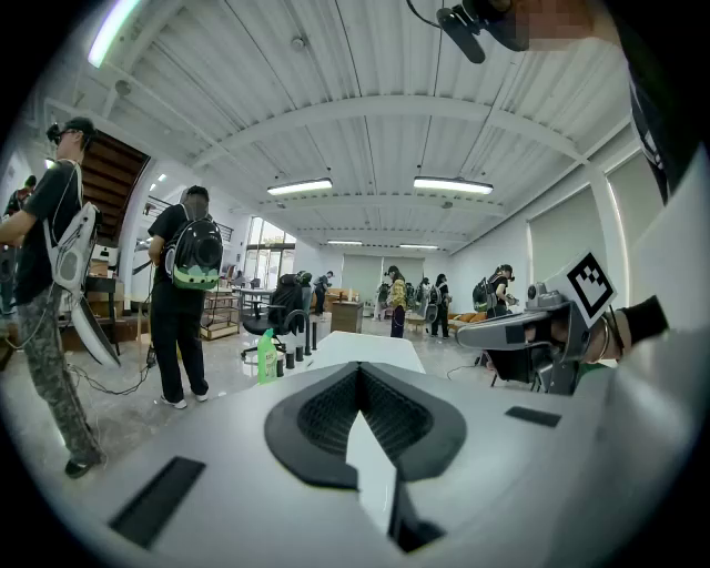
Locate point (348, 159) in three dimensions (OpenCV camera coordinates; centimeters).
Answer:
(-10.6, -182.9, 214.6)

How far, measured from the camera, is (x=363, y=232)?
16.277 feet

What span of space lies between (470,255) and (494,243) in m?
1.108

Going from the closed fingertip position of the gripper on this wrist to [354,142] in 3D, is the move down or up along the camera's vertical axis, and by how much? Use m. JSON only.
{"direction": "up", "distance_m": 1.902}

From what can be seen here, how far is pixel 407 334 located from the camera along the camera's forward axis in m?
3.922

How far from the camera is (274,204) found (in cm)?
354.0

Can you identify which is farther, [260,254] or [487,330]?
[260,254]

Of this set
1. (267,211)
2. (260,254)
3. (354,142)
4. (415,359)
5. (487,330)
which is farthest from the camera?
(260,254)

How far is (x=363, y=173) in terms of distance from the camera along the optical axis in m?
2.452

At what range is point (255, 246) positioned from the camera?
4.709 meters

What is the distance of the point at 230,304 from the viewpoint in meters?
2.611

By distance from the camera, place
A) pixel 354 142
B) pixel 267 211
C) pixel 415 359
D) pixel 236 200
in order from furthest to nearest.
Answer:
pixel 267 211, pixel 236 200, pixel 354 142, pixel 415 359

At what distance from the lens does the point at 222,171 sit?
224.1 centimetres

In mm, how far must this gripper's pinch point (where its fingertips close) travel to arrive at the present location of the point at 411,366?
997

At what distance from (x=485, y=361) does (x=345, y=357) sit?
2.259 metres

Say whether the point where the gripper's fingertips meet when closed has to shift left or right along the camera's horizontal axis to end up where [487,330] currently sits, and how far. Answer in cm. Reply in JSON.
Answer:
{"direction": "right", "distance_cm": 13.2}

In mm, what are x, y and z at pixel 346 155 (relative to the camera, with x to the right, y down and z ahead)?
(-136, -1839, 2082)

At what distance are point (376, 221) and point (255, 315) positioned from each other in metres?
3.620

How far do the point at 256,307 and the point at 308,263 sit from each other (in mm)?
3207

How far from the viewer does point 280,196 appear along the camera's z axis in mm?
3321

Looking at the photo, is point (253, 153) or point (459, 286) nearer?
point (253, 153)

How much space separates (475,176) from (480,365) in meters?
2.936

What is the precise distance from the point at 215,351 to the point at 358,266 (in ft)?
13.359

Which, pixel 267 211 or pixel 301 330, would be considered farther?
pixel 267 211

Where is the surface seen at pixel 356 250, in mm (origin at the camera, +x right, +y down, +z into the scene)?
(19, -1004, 5108)

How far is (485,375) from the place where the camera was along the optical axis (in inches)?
68.71

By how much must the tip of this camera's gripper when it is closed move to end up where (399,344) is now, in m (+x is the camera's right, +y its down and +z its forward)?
(0.369, 0.481, 1.253)
